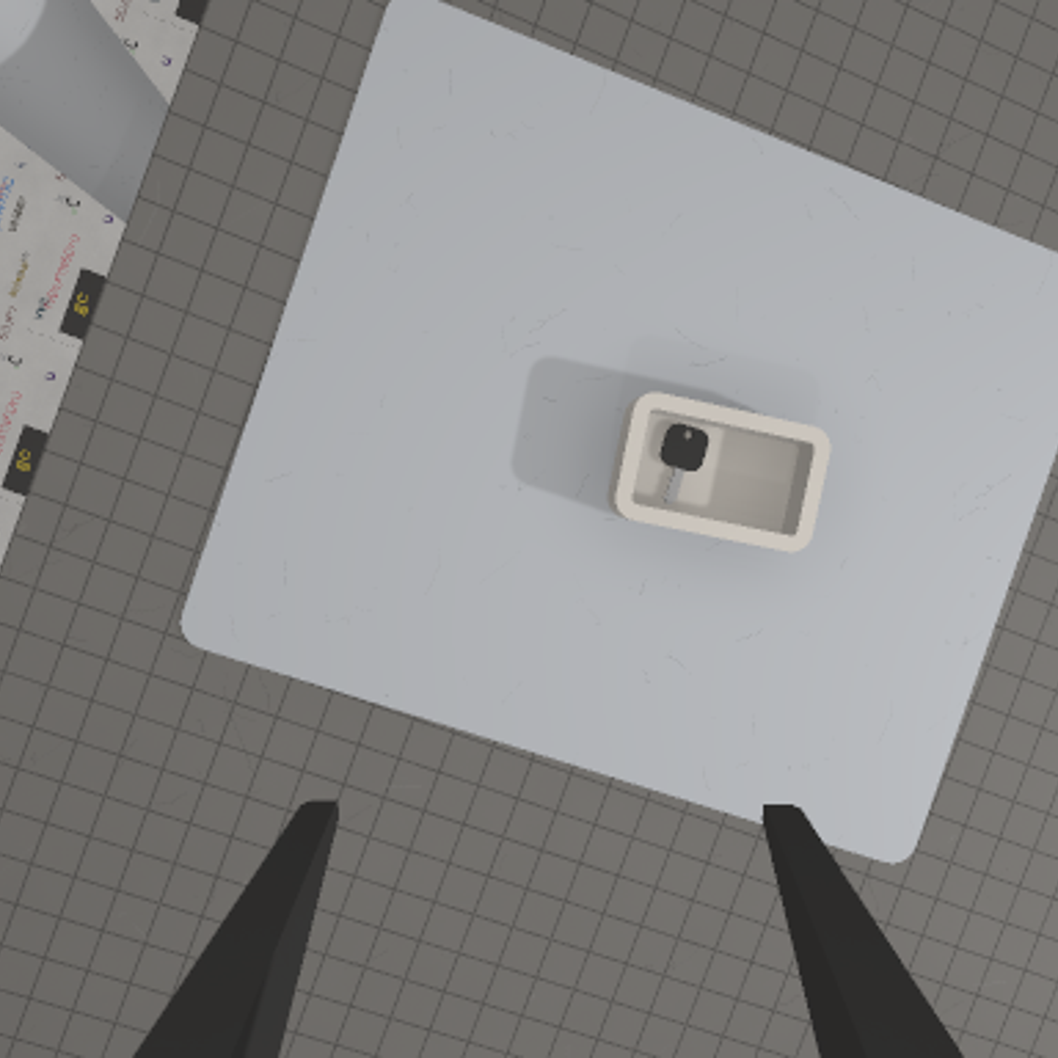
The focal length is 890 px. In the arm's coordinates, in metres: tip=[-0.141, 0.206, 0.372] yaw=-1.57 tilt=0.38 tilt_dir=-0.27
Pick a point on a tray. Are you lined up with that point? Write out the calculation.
Tray: at (731, 475)
Spot straight below the gripper: (490, 603)
Gap right in the picture ≈ 0.120 m
Gap up in the picture ≈ 0.065 m
Picture right, in the arm's axes = (cos(yaw), sin(yaw)) = (cos(-1.57), sin(-1.57)) = (0.001, -1.000)
Picture up, in the arm's axes = (-sin(yaw), cos(yaw)) = (1.000, 0.001)
Move = gap right × picture right + gap up × picture up = 0.120 × (0.001, -1.000) + 0.065 × (1.000, 0.001) = (0.065, -0.120) m
New position = tip + move = (-0.141, 0.206) + (0.065, -0.120) = (-0.076, 0.086) m
Distance to move = √(0.065² + (-0.120)²) = 0.136 m
Lined up (within 0.02 m)? 0.136 ≥ 0.02, so no
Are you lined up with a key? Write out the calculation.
Key: at (681, 455)
Spot straight below the gripper: (490, 603)
Gap right in the picture ≈ 0.094 m
Gap up in the picture ≈ 0.074 m
Picture right, in the arm's axes = (cos(yaw), sin(yaw)) = (cos(-1.57), sin(-1.57)) = (0.001, -1.000)
Picture up, in the arm's axes = (-sin(yaw), cos(yaw)) = (1.000, 0.001)
Move = gap right × picture right + gap up × picture up = 0.094 × (0.001, -1.000) + 0.074 × (1.000, 0.001) = (0.074, -0.094) m
New position = tip + move = (-0.141, 0.206) + (0.074, -0.094) = (-0.067, 0.112) m
Distance to move = √(0.074² + (-0.094)²) = 0.120 m
Lined up (within 0.02 m)? 0.120 ≥ 0.02, so no
